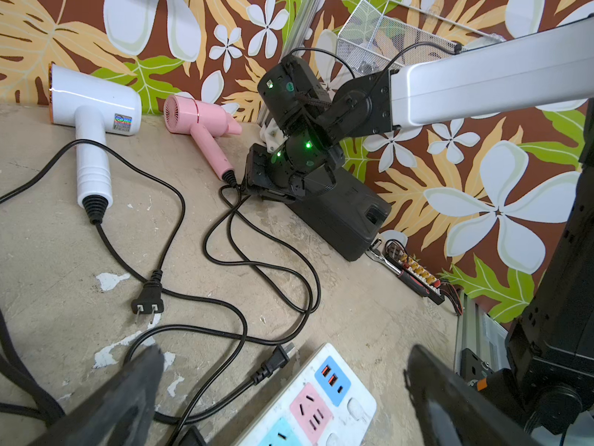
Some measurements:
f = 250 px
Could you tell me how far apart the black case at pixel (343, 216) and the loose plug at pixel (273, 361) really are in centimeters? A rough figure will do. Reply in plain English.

Measured point to point, the black case at pixel (343, 216) and the loose plug at pixel (273, 361) are 28 cm apart.

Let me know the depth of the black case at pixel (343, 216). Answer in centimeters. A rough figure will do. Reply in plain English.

The black case at pixel (343, 216) lies at roughly 47 cm from the camera.

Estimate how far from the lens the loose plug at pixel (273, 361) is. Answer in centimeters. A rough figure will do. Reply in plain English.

In camera coordinates, the loose plug at pixel (273, 361) has a depth of 25 cm.

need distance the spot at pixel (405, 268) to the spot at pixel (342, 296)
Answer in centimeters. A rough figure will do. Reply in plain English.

The vector from the spot at pixel (405, 268) to the spot at pixel (342, 296) has a length of 21 cm.

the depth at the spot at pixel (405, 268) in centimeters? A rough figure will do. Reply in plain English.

The image puts the spot at pixel (405, 268) at a depth of 54 cm.

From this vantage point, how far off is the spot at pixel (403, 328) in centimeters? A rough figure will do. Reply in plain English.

The spot at pixel (403, 328) lies at roughly 43 cm from the camera.

